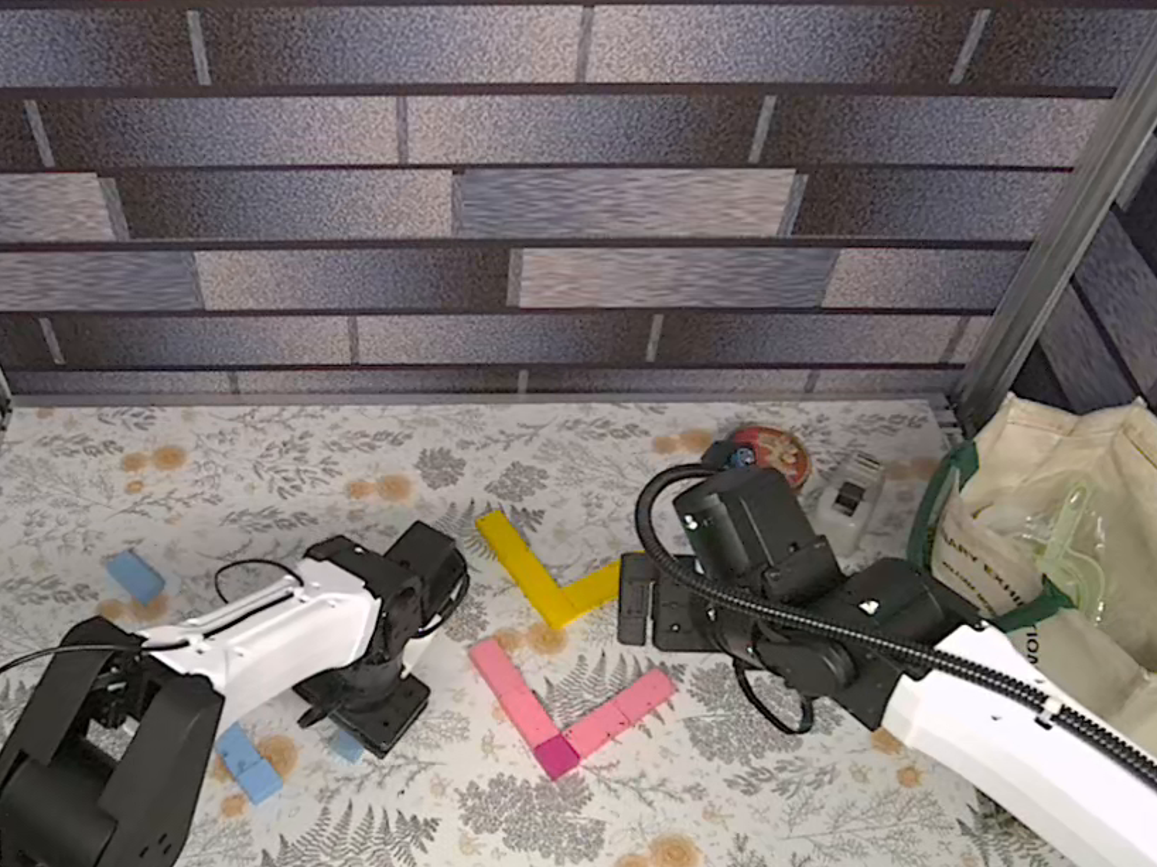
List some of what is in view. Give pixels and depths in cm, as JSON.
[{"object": "pink block three", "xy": [526, 707], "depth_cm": 97.2}, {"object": "pink block one", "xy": [640, 699], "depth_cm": 98.3}, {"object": "magenta small cube", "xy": [557, 754], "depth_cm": 94.3}, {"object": "pink block two", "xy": [599, 727], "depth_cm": 95.9}, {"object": "pink block five", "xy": [499, 672], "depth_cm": 100.2}, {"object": "small white box", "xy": [845, 501], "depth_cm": 108.7}]
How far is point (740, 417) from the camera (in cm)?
122.8
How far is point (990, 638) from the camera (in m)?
0.523
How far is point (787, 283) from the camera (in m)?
1.157
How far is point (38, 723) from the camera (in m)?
0.527
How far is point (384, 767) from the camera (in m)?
0.943
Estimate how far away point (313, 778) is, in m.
0.936
